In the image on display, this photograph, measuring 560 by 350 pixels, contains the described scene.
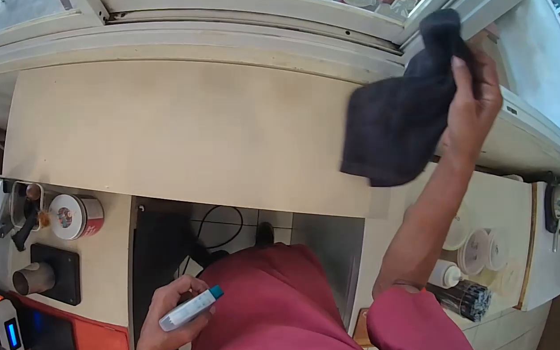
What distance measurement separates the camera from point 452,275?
478 millimetres

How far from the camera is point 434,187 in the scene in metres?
0.314

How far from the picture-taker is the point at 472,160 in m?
0.252

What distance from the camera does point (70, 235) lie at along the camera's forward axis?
1.310 ft

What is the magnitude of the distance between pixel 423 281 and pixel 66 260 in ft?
2.333

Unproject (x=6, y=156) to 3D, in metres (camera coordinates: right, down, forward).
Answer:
(-0.570, -0.048, 0.361)

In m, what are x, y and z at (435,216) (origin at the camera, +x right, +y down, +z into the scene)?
(0.204, 0.051, 0.312)

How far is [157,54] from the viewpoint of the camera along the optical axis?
426 millimetres

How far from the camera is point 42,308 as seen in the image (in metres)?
0.426

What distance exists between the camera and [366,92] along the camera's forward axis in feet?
1.296

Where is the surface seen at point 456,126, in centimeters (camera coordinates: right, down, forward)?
(19.0, -5.3, 24.6)

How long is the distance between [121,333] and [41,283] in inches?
8.74

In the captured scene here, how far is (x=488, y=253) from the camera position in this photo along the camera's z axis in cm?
54.1

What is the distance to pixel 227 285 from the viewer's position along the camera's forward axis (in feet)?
1.560
